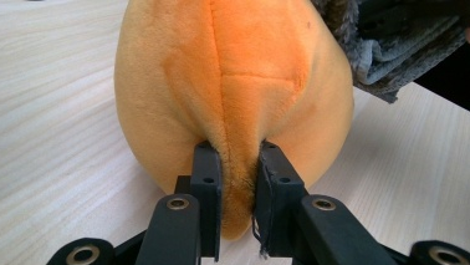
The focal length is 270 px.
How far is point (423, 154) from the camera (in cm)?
23.5
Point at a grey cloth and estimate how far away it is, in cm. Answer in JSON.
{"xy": [389, 60], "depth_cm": 14.6}
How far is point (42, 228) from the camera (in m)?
0.13
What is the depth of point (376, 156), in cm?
22.1
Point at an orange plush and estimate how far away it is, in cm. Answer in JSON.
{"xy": [231, 76], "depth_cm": 8.1}
